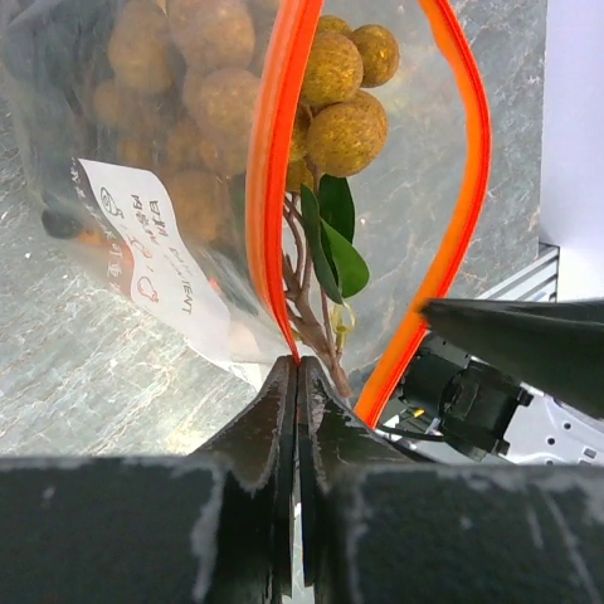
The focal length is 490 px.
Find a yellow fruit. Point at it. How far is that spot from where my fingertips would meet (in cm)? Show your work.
Where the fingertips would meet: pixel (296, 364), depth: about 14.9 cm
Yellow fruit: pixel (379, 49), depth: about 16.5 cm
Ahead = object depth - fingertip depth = 16.5 - 14.9 = 1.6 cm
Right of the fingertips: about 2.8 cm
Down from the fingertips: about -10.4 cm
Total distance = sqrt(ahead^2 + right^2 + down^2) = sqrt(1.6^2 + 2.8^2 + (-10.4)^2) = 10.9 cm
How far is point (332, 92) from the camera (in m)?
0.14
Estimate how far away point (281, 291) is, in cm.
12.6
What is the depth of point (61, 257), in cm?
31.8
